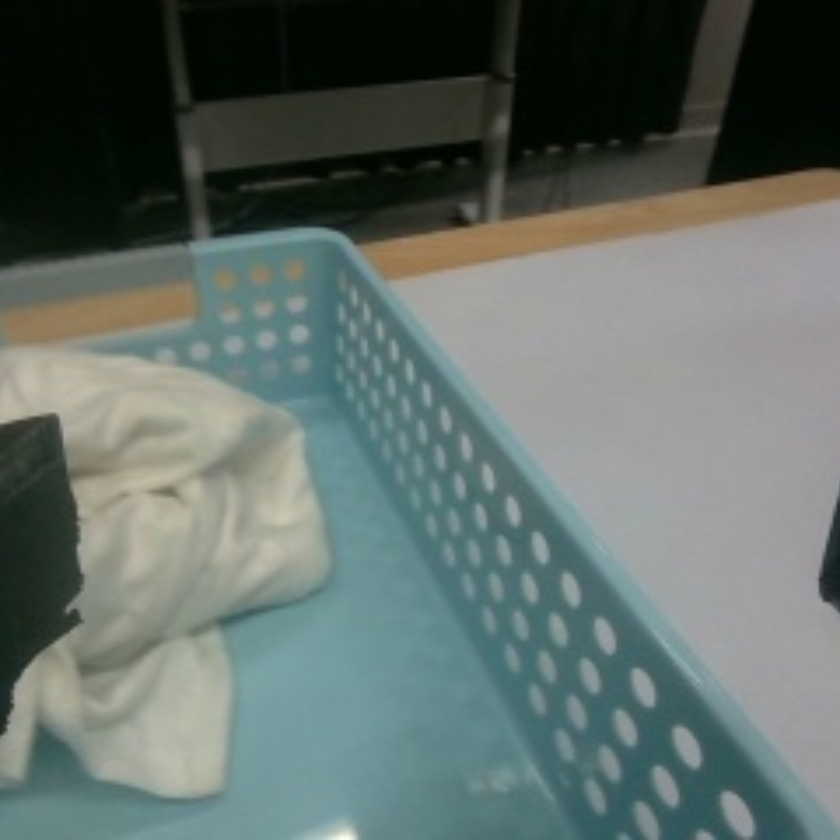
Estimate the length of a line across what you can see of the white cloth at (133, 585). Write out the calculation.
Physical span: about 15.0 cm
Edge pixels: (91, 354), (172, 795)
Apparent span = sqrt((172 - 91)^2 + (795 - 354)^2) = 448 px
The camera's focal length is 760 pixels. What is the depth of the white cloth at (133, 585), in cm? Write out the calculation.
Depth = focal length * physical span / apparent span = 760 * 15.0 / 448 = 25.4 cm
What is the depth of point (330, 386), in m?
0.37
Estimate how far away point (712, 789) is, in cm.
15.3
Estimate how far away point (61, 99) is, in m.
1.53
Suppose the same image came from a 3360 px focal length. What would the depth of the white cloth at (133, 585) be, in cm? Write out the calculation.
Depth = focal length * physical span / apparent span = 3360 * 15.0 / 448 = 112.5 cm
